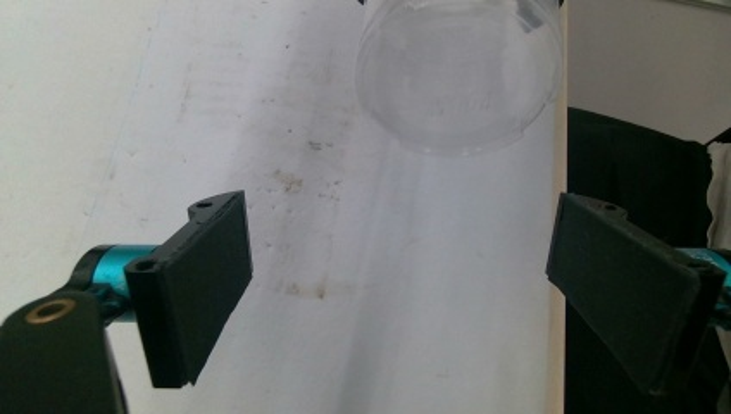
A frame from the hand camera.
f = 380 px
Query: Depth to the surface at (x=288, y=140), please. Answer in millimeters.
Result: Approx. 257 millimeters
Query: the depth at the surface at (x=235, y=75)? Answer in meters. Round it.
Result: Approx. 0.27 meters
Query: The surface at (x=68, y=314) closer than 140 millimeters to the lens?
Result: Yep
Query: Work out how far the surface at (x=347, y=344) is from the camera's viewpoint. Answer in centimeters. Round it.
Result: Approx. 22 centimeters
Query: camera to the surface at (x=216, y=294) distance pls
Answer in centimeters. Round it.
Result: Approx. 8 centimeters
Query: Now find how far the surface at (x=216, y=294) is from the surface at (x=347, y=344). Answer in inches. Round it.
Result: Approx. 6 inches
